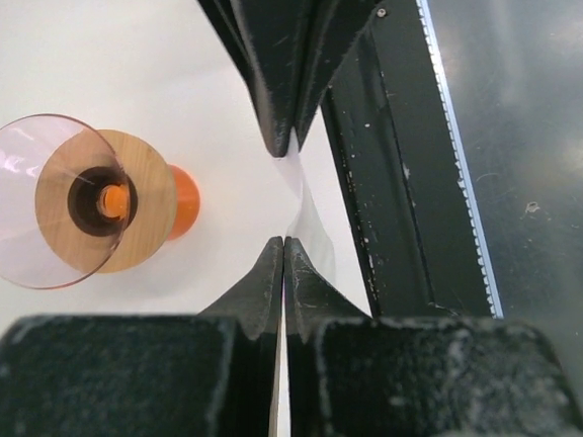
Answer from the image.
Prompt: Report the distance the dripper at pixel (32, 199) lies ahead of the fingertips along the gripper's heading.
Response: Around 4.7 inches.

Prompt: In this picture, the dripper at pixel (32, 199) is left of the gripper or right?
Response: Left.

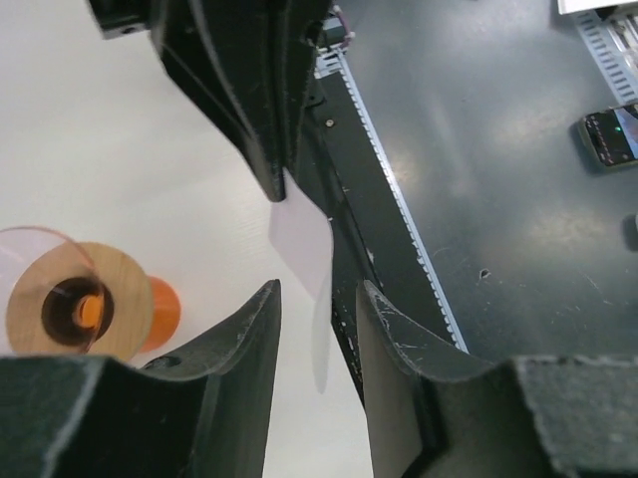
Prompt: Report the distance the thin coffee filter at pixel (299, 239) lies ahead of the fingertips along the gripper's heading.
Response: Around 1.8 inches.

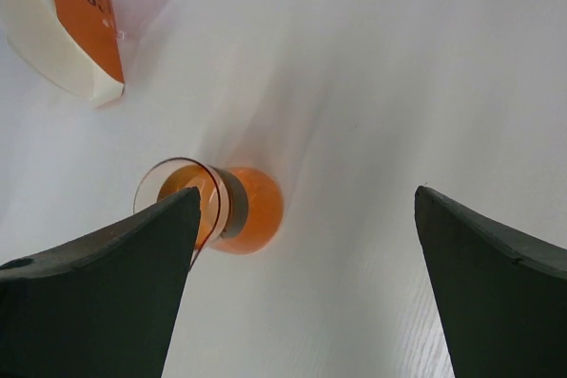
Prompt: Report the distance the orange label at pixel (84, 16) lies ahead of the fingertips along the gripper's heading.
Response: Around 12.5 inches.

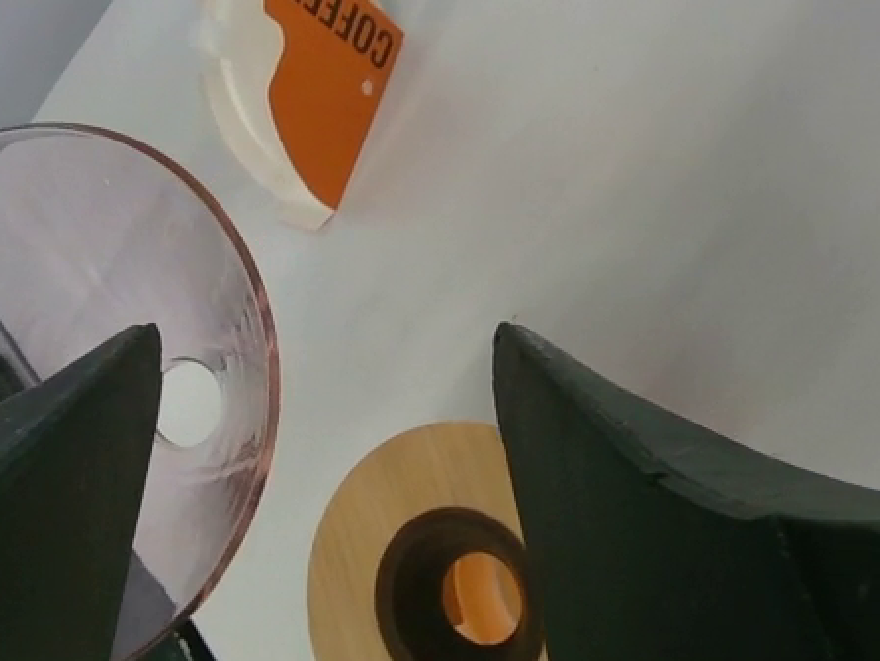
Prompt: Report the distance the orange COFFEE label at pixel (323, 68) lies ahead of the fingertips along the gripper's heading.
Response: Around 11.8 inches.

